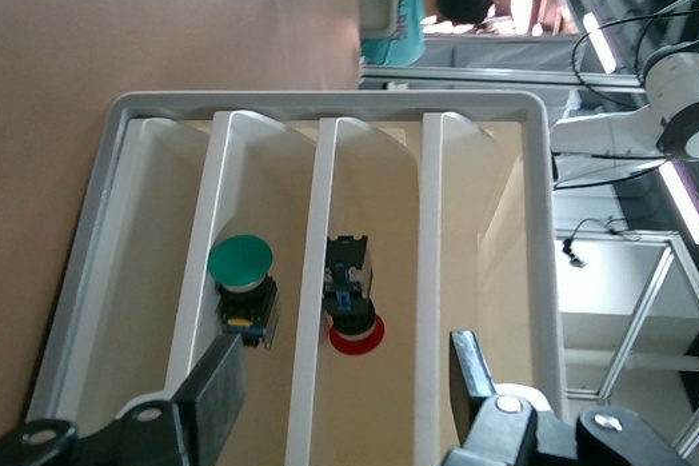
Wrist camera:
To touch the green-capped button at (x=242, y=281) and then the red-capped button at (x=354, y=301), should the gripper travel to the right or left? right
Which side of the image centre is crowded by the green-capped button at (x=242, y=281), right or left? left
